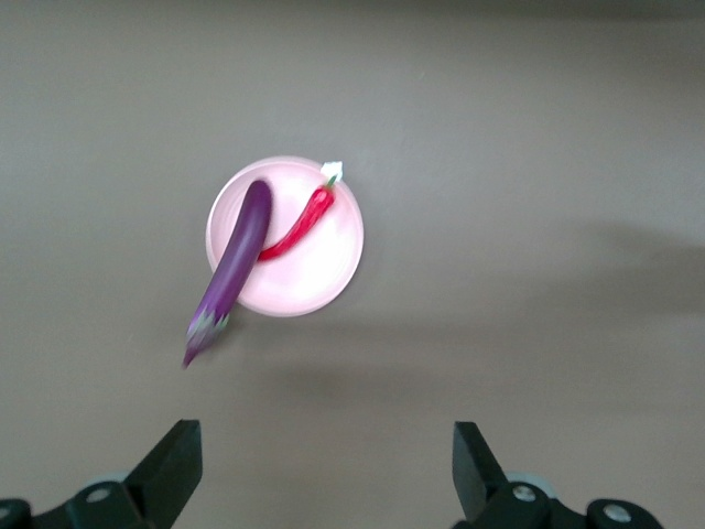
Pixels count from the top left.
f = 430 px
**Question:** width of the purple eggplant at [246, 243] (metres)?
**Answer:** 0.036m

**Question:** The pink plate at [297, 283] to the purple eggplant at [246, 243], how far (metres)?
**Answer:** 0.091m

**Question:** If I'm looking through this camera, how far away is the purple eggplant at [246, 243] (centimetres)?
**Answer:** 51.3cm

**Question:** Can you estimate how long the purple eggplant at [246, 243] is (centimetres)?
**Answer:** 22.9cm

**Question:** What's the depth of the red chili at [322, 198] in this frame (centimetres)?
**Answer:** 53.3cm

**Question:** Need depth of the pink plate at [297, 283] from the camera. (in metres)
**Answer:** 0.565m

